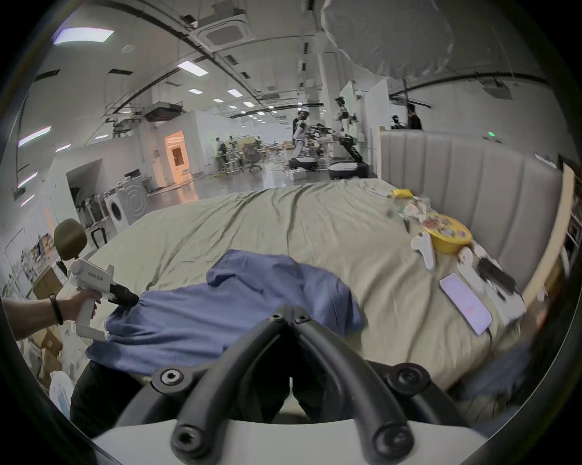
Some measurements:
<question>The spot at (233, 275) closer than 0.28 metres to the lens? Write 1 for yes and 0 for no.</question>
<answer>0</answer>
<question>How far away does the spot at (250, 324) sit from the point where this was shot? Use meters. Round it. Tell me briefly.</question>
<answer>I'd estimate 0.29 metres.</answer>
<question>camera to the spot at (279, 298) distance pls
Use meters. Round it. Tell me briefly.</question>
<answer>About 0.33 metres from the camera.</answer>
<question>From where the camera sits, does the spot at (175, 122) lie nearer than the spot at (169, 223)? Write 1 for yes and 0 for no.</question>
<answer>0</answer>
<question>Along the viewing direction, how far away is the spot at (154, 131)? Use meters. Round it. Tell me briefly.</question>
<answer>Its depth is about 5.13 metres.</answer>
